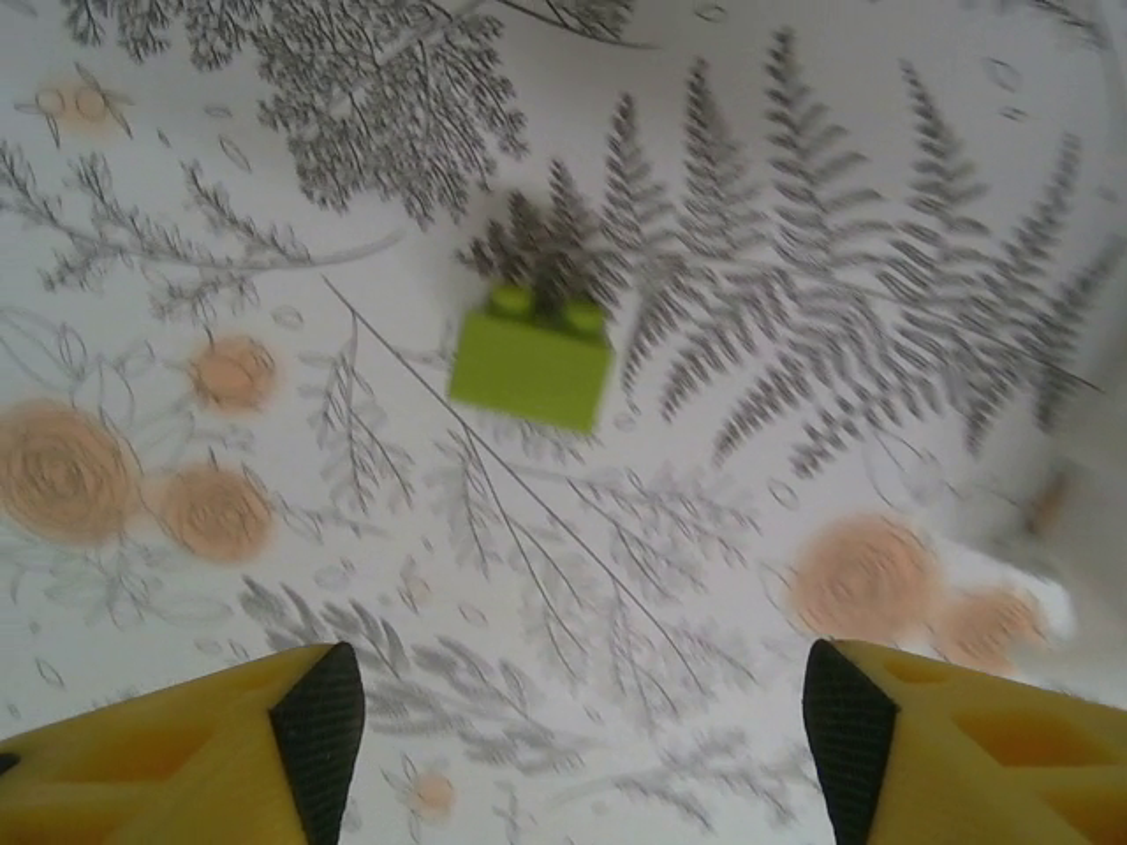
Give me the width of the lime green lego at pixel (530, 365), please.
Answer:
2.1 centimeters.
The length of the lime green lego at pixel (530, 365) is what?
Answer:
3.1 centimeters.
